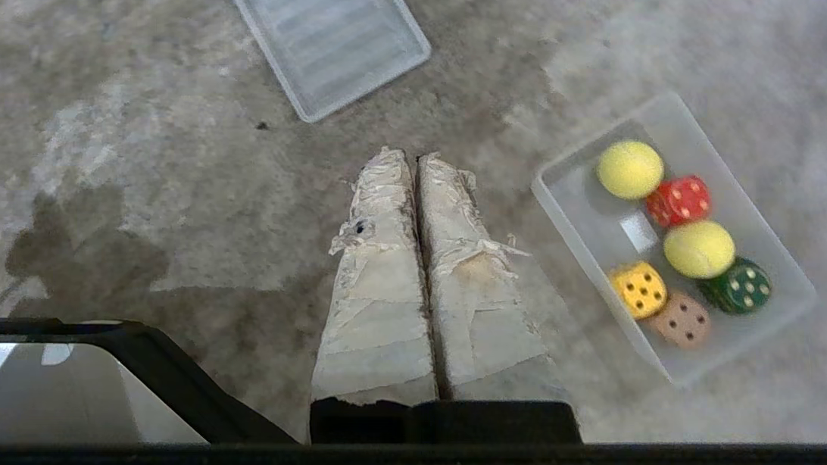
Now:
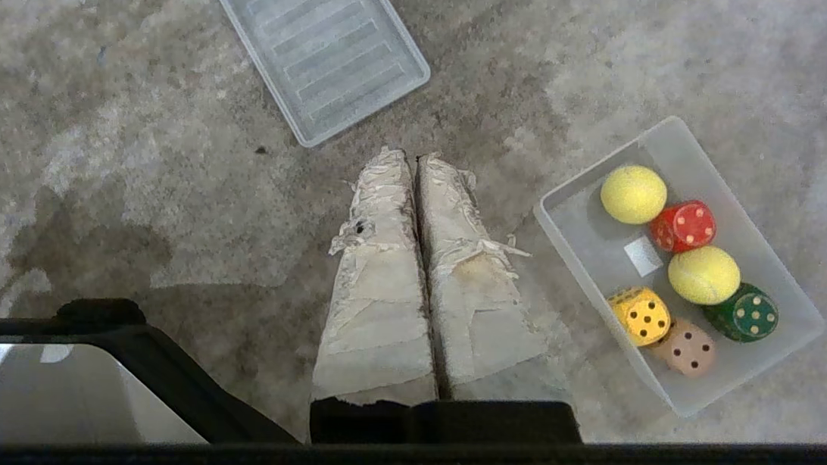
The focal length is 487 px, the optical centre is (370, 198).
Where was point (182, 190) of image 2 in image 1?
[183, 165]
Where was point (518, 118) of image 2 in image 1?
[516, 95]
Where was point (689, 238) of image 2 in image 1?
[685, 213]
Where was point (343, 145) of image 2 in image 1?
[344, 120]
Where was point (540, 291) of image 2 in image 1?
[538, 265]
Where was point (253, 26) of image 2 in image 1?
[256, 3]
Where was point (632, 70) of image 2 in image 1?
[629, 49]
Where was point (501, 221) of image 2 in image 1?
[500, 196]
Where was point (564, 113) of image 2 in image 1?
[562, 90]
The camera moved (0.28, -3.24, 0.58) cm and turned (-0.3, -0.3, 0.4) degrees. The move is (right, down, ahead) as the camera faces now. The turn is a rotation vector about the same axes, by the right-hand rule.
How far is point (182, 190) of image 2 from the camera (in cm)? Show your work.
In image 1: (183, 165)
Lens distortion: small
Corrected for the turn = (183, 165) rotated by (0.3, 0.3, -0.4) degrees = (186, 164)
Shift in y = 164 - 190 = -26 px
Pixels from centre = 164 - 198 = -34 px
Depth = (focal length * move down - pixels from centre * move ahead) / shift = (487 * (-3.24) - (-34) * 0.58) / (-26) = (-1577.88 - (-19.72)) / (-26) = -1558.16 / (-26) = 59.9 cm
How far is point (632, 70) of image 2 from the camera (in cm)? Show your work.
In image 1: (629, 49)
Lens distortion: small
Corrected for the turn = (629, 49) rotated by (0.3, 0.3, -0.4) degrees = (632, 44)
Shift in y = 44 - 70 = -26 px
Pixels from centre = 44 - 198 = -154 px
Depth = (focal length * move down - pixels from centre * move ahead) / shift = (487 * (-3.24) - (-154) * 0.58) / (-26) = (-1577.88 - (-89.32)) / (-26) = -1488.56 / (-26) = 57.3 cm
